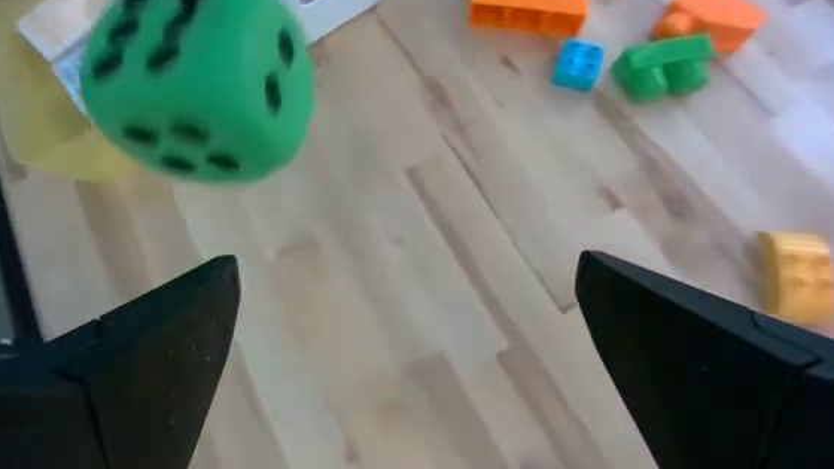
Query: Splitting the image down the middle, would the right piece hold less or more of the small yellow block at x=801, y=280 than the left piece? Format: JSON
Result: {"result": "more"}
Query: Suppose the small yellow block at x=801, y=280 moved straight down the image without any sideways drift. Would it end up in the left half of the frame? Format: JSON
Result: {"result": "no"}
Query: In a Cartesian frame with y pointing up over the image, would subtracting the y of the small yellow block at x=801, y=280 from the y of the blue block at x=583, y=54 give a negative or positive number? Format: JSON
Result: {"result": "positive"}
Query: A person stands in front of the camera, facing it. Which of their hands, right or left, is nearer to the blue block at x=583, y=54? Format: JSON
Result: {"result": "left"}
